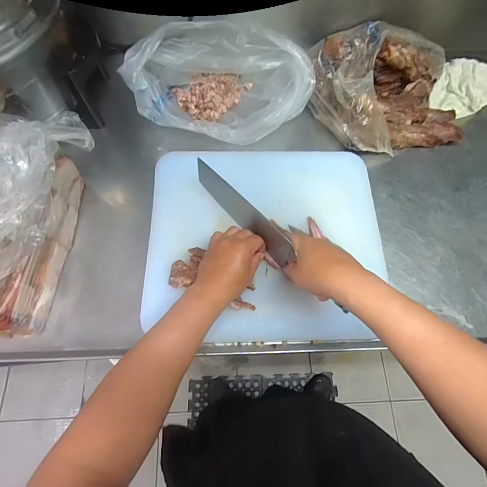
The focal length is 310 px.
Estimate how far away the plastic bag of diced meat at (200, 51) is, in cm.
59.0
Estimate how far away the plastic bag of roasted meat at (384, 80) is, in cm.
59.5
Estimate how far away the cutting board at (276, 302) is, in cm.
52.7
